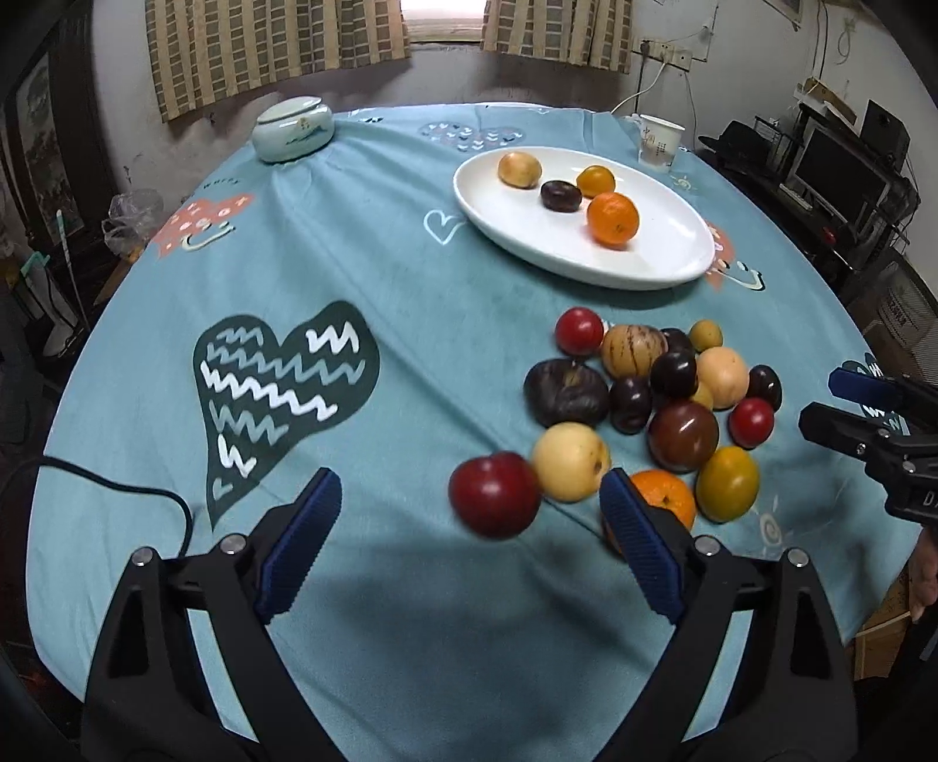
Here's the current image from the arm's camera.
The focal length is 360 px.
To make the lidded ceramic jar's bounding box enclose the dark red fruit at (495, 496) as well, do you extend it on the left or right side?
right

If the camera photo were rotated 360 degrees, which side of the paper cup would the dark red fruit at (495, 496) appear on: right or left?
left

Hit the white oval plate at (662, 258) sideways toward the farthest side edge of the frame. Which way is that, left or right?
left

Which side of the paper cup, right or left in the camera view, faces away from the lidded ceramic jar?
right

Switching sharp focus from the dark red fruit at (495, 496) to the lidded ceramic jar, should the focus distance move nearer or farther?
farther

